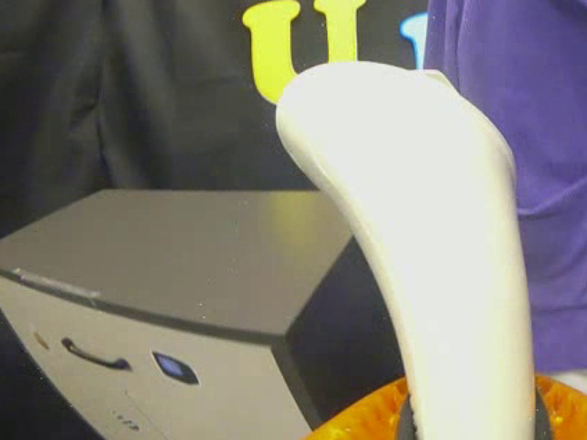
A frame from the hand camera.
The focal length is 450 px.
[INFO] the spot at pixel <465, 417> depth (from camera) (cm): 10.1
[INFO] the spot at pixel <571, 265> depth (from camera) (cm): 33.9
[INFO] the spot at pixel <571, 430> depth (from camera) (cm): 8.8
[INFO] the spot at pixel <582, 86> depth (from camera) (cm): 29.4
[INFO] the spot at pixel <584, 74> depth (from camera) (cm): 28.9
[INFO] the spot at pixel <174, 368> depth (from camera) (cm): 47.4
